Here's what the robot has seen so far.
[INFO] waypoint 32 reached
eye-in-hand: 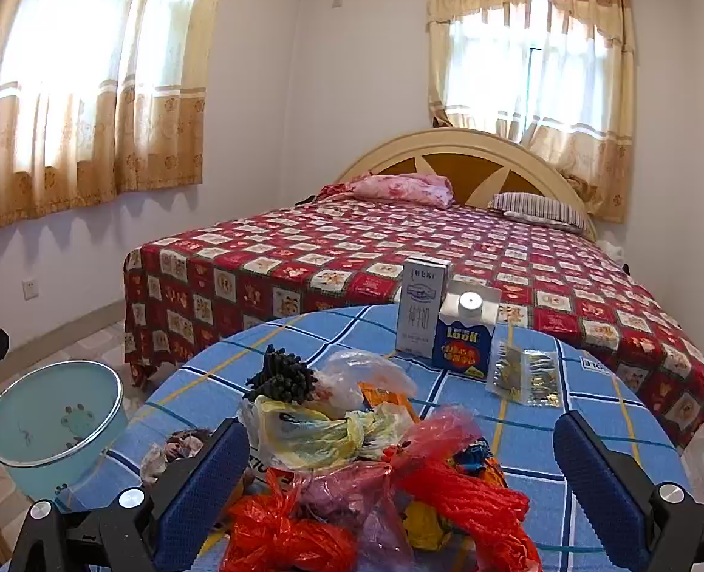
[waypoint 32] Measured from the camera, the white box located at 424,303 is 48.3 centimeters away.
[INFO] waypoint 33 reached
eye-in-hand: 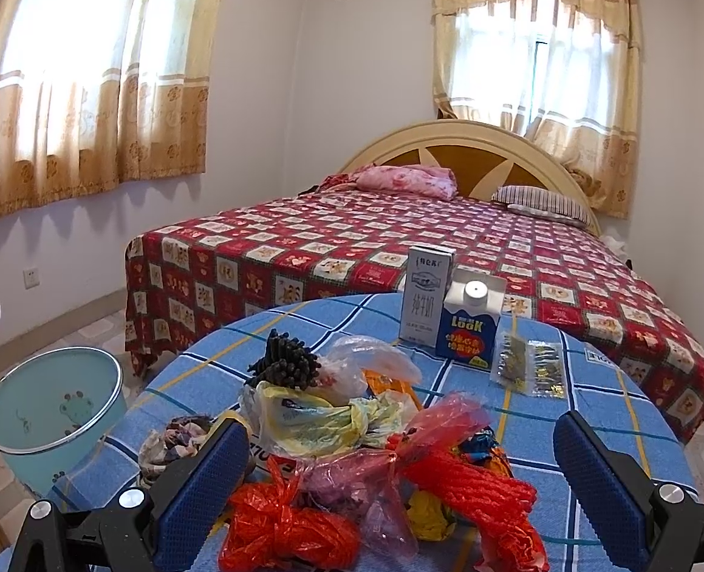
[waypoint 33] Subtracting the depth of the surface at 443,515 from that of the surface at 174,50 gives 149.0 centimeters.
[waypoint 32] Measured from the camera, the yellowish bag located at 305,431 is 26.8 centimeters away.
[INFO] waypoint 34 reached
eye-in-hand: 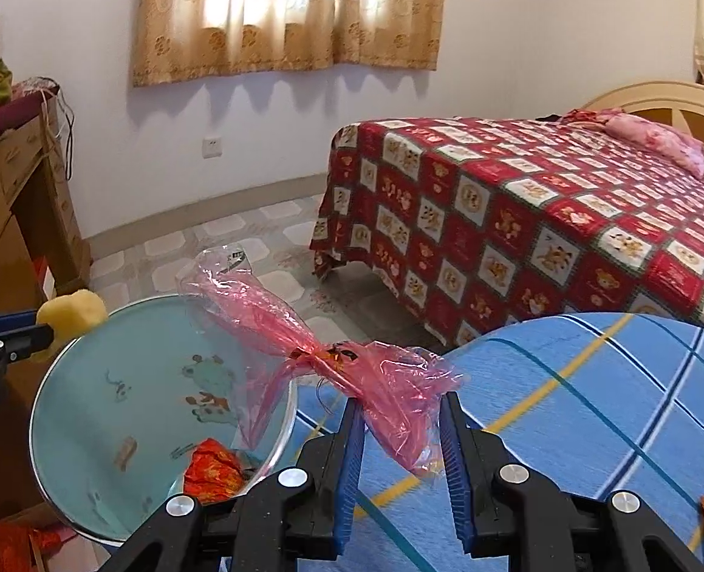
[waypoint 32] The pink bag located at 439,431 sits 21.3 centimeters from the camera.
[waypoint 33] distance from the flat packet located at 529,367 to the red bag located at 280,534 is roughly 37.1 centimeters
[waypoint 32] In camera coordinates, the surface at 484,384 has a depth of 42.9 centimeters.
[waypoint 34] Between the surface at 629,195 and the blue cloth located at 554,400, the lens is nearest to the blue cloth located at 554,400.
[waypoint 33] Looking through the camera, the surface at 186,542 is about 6.4 centimeters away.
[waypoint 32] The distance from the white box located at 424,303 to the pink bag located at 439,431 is 28.1 centimeters.
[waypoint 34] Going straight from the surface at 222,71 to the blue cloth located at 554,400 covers 162.0 centimeters.
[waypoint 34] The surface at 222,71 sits 131.2 centimeters from the camera.
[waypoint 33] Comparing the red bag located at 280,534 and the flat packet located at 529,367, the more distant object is the flat packet.
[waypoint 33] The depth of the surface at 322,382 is 30.1 centimeters.
